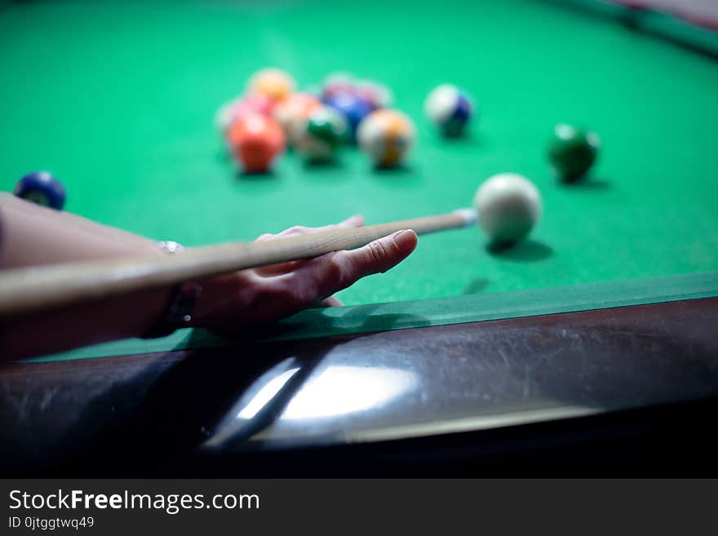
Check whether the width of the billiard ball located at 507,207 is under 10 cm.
Yep

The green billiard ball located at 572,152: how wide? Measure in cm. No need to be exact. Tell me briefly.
To fit around the green billiard ball located at 572,152, the fingers should spread 6 cm.

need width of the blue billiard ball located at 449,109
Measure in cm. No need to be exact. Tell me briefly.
Width-wise, the blue billiard ball located at 449,109 comes in at 6 cm.

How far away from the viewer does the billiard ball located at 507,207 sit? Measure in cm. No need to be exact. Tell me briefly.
The billiard ball located at 507,207 appears at a camera distance of 82 cm.

